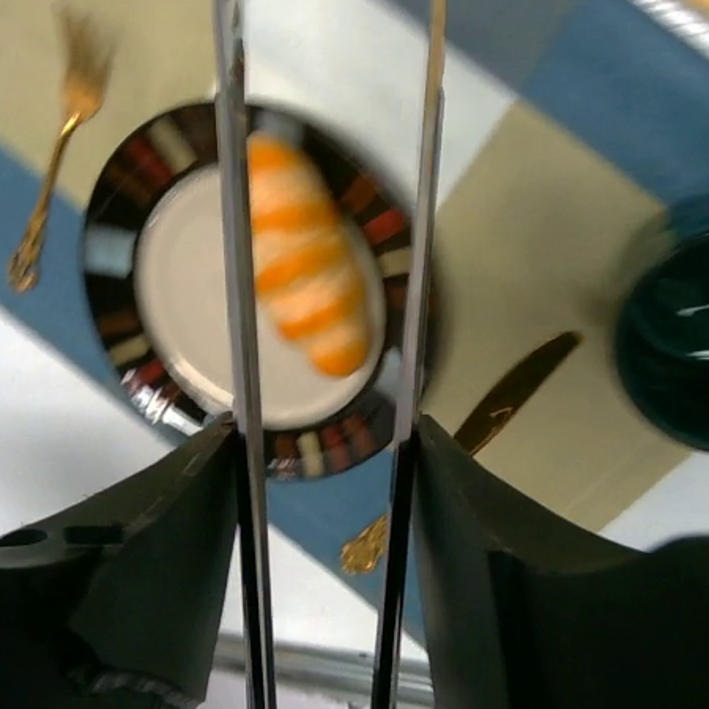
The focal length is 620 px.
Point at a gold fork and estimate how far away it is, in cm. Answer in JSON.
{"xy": [89, 52], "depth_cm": 34.5}
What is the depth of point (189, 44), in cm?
32.4
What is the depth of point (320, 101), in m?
0.313
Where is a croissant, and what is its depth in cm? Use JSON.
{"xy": [309, 281], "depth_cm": 30.7}
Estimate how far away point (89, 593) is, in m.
0.063
